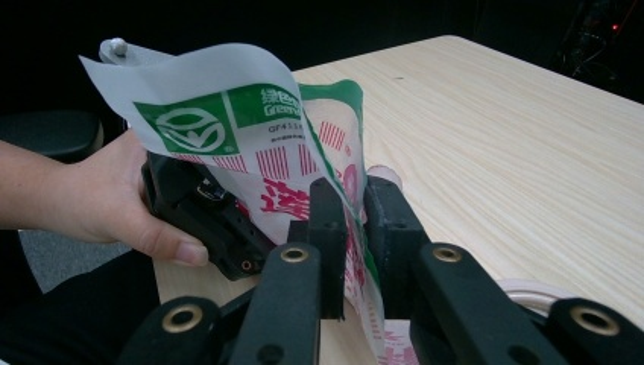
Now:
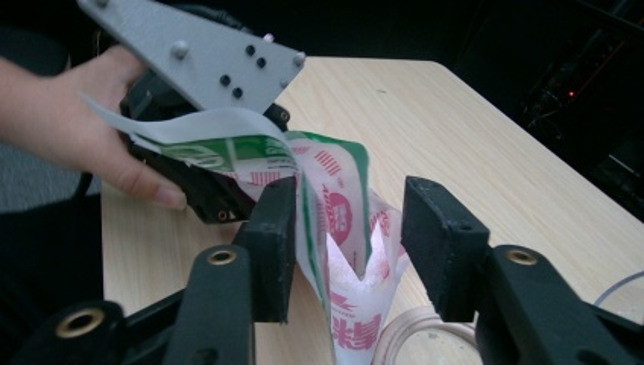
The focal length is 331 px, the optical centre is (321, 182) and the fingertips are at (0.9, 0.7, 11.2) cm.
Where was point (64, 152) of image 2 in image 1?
[90, 220]
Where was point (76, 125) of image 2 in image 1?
[102, 194]
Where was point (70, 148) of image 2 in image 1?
[96, 214]
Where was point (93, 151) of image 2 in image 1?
[117, 215]
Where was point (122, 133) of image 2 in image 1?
[142, 193]
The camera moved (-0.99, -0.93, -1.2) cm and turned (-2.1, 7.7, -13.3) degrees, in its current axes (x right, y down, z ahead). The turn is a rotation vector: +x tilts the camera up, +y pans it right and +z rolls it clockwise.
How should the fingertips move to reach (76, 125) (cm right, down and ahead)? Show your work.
Same point in image 1: (102, 194)
Lens distortion: small
With the camera's turn undone = (102, 194) rotated by (2.1, -7.7, 13.3) degrees = (36, 121)
Parallax in x = 36 − 76 = -40 px
Pixels from centre = 36 − 321 = -285 px
Depth = (focal length × move right − pixels from centre × move ahead) ÷ parallax = (331 × (-0.99) − (-285) × (-1.2)) ÷ (-40) = (-327.69 − 342) ÷ (-40) = -669.69 ÷ (-40) = 16.7 cm
Right of the camera ≈ -12.5 cm
Down from the camera ≈ -2.9 cm
Offset = (right, down, depth) − fingertips = (-12.5, -2.9, 16.7) − (0.9, 0.7, 11.2) = (-13.4, -3.6, 5.5) cm
Would the fingertips close on that exact spot? no
